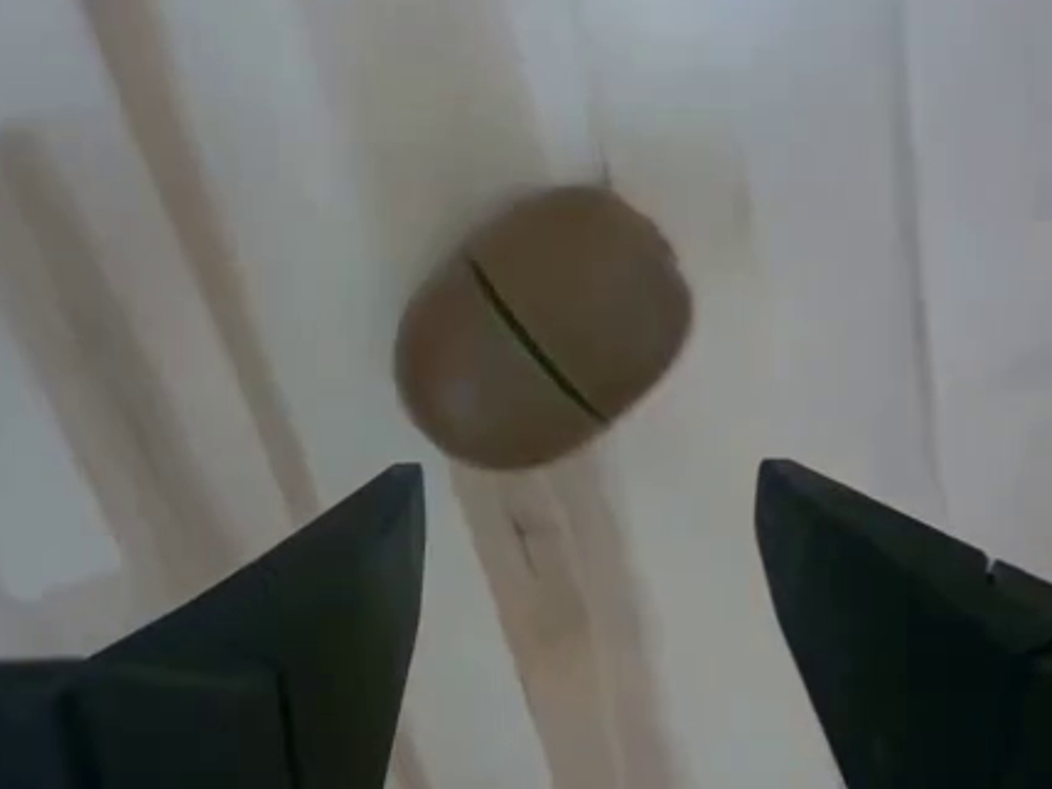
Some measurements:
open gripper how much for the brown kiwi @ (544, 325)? 6.4 cm
